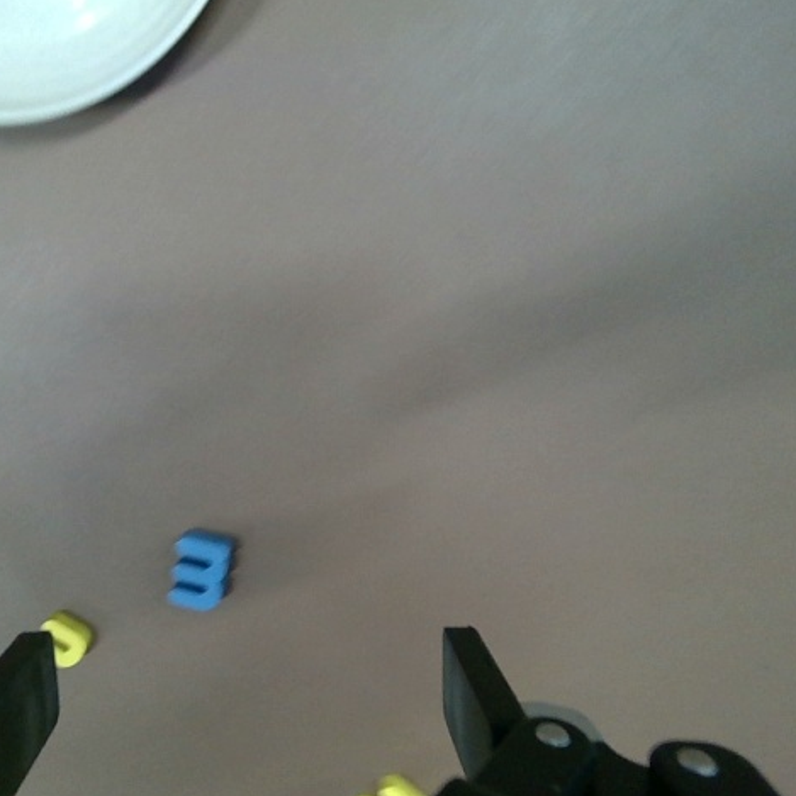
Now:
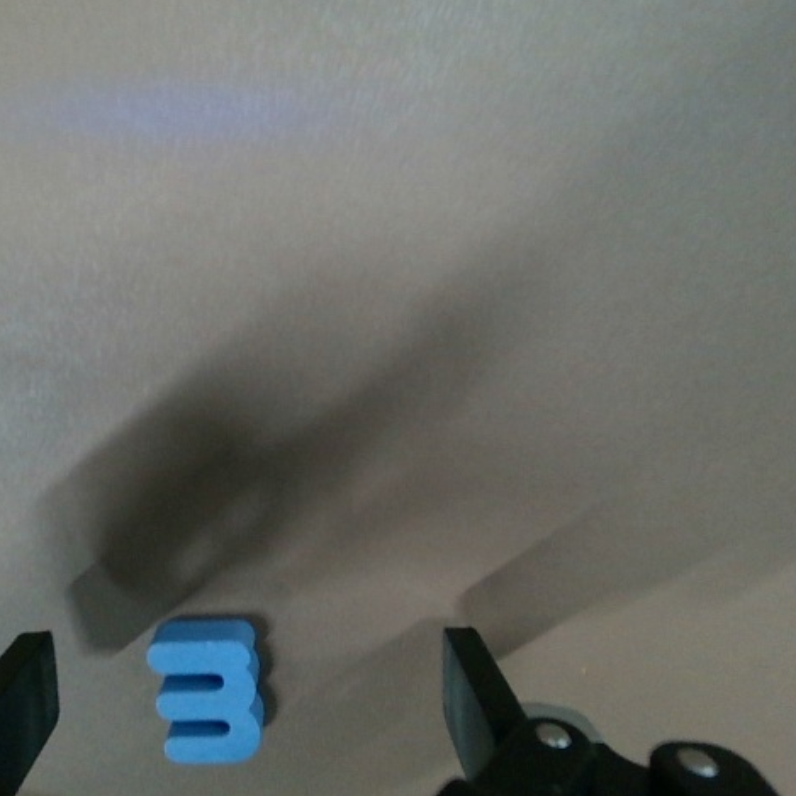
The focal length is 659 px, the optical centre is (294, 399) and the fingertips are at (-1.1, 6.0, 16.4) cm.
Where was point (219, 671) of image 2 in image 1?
[211, 559]
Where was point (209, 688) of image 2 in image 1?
[202, 567]
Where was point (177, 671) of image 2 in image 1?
[190, 554]
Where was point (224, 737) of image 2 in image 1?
[201, 595]
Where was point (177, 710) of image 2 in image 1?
[182, 575]
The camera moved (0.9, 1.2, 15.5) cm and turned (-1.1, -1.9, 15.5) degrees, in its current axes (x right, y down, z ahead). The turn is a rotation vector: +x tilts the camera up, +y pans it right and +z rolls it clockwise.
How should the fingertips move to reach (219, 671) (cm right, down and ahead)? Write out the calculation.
Same point in image 1: (211, 559)
Lens distortion: small
Corrected for the turn = (211, 559) rotated by (1.1, 1.9, -15.5) degrees = (277, 559)
Parallax in y = 559 - 671 = -112 px
Pixels from centre = 559 - 399 = 160 px
Depth = (focal length * move down - pixels from centre * move ahead) / parallax = (659 * 1.2 - 160 * 15.5) / (-112) = (790.8 - 2480) / (-112) = -1689.2 / (-112) = 15.1 cm
Right of the camera = (x - centre x) * depth / focal length = (219 - 294) * 15.1 / 659 = -1.7 cm
Down from the camera = (y - centre y) * depth / focal length = (671 - 399) * 15.1 / 659 = 6.2 cm
From the fingertips = (right, down, depth) - fingertips = (-1.7, 6.2, 15.1) - (-1.1, 6.0, 16.4) = (-0.6, 0.2, -1.3) cm
Would the fingertips close on that exact spot? yes
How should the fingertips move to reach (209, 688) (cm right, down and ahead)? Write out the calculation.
Same point in image 1: (202, 567)
Lens distortion: small
Corrected for the turn = (202, 567) rotated by (1.1, 1.9, -15.5) degrees = (270, 569)
Parallax in y = 569 - 688 = -119 px
Pixels from centre = 569 - 399 = 170 px
Depth = (focal length * move down - pixels from centre * move ahead) / parallax = (659 * 1.2 - 170 * 15.5) / (-119) = (790.8 - 2635) / (-119) = -1844.2 / (-119) = 15.5 cm
Right of the camera = (x - centre x) * depth / focal length = (209 - 294) * 15.5 / 659 = -2.0 cm
Down from the camera = (y - centre y) * depth / focal length = (688 - 399) * 15.5 / 659 = 6.8 cm
From the fingertips = (right, down, depth) - fingertips = (-2.0, 6.8, 15.5) - (-1.1, 6.0, 16.4) = (-0.9, 0.8, -0.9) cm
Would the fingertips close on that exact spot? yes
